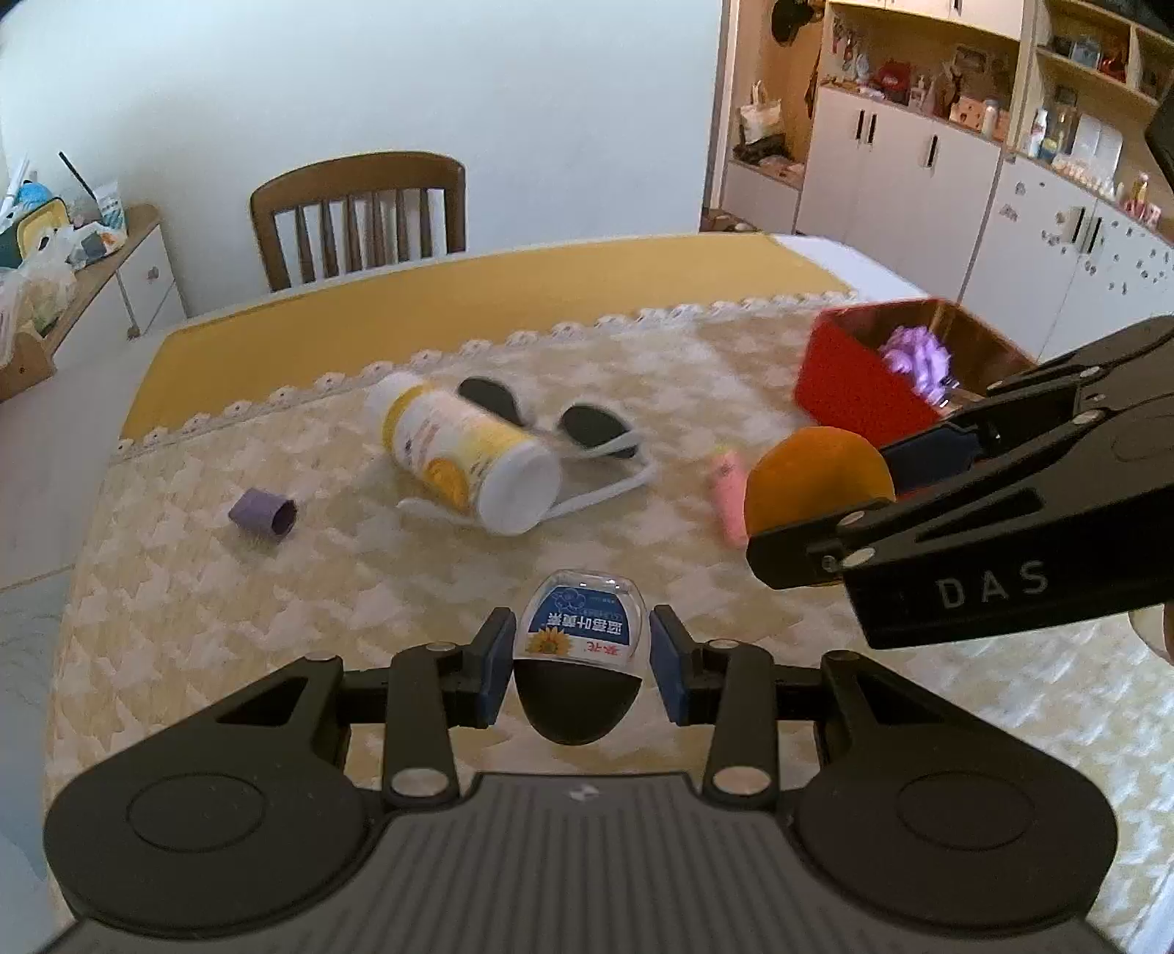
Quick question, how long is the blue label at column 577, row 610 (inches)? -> 1.0
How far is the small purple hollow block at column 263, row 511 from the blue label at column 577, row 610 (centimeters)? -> 18.0
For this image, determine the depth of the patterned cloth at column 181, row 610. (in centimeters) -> 20.9
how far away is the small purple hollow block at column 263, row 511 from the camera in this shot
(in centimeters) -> 23.8
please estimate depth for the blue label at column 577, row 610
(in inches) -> 5.8
